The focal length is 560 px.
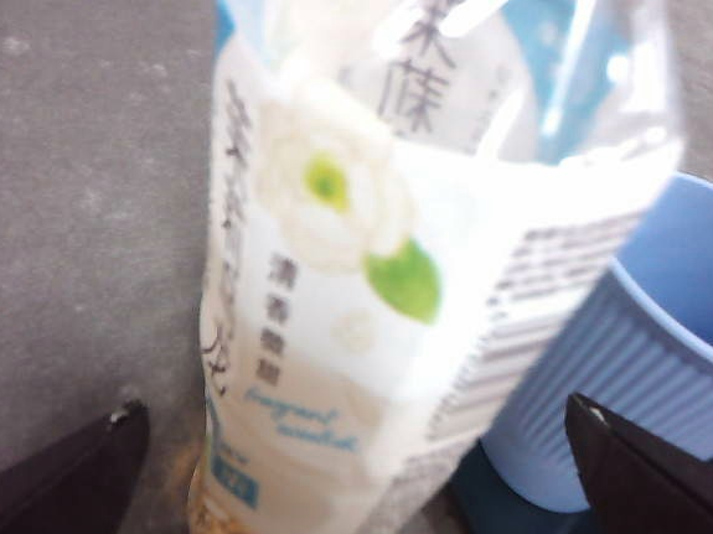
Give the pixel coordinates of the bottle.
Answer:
[362,290]

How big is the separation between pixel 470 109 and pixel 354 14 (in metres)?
0.026

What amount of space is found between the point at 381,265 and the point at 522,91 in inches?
1.91

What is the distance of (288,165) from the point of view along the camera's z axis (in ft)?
0.204

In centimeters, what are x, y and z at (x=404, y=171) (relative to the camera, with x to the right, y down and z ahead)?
(0.5, -0.9, 5.6)

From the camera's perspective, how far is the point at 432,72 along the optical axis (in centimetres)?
8.6

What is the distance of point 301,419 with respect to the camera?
9.1 cm

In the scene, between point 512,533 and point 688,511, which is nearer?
point 688,511

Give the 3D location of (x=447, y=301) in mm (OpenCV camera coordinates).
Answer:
(11, 4, 67)

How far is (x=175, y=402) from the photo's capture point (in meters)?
0.211

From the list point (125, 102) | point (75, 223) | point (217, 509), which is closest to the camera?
point (217, 509)

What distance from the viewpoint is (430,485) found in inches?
4.56

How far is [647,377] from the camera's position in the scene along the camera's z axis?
14.4cm

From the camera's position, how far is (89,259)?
24.5cm

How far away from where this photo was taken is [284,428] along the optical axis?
0.095 meters

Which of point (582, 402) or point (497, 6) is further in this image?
point (582, 402)

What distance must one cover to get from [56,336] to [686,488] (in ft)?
0.697

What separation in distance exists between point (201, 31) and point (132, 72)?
74 mm
